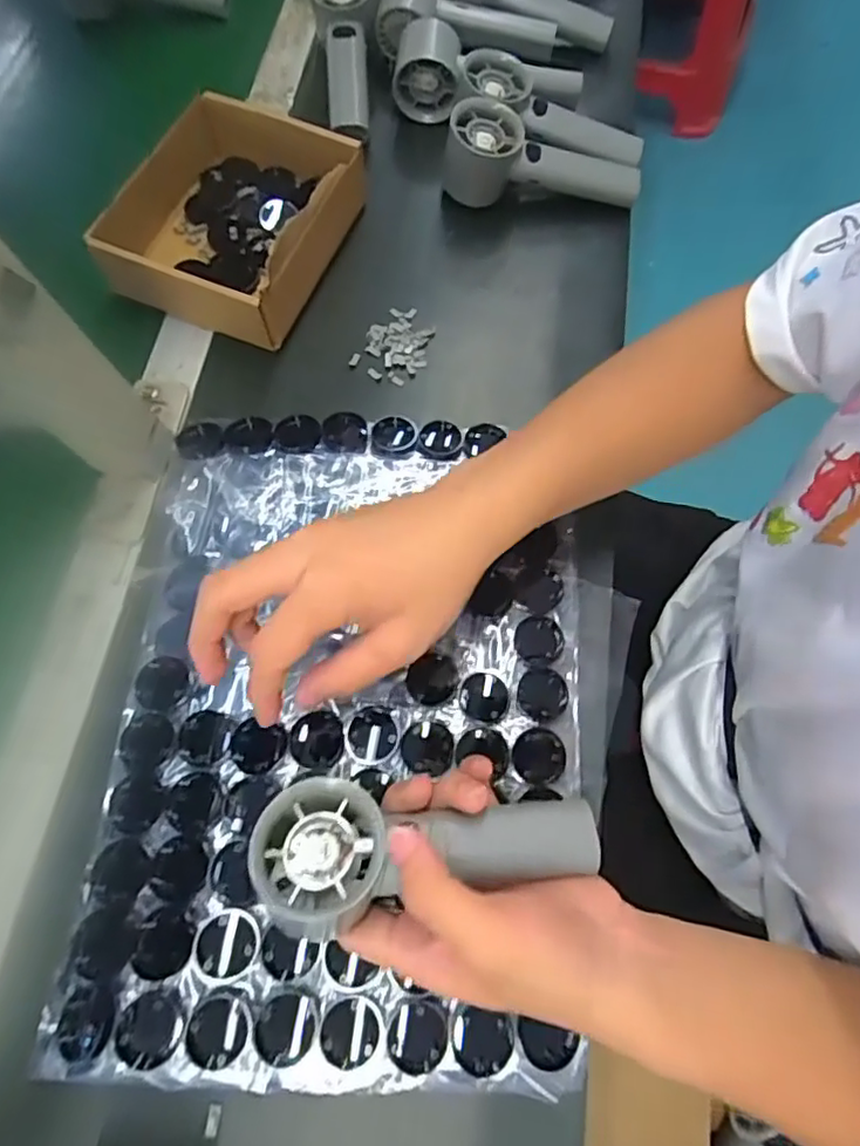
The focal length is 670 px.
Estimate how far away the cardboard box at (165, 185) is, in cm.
50.3
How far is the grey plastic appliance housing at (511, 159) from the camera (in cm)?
54.0
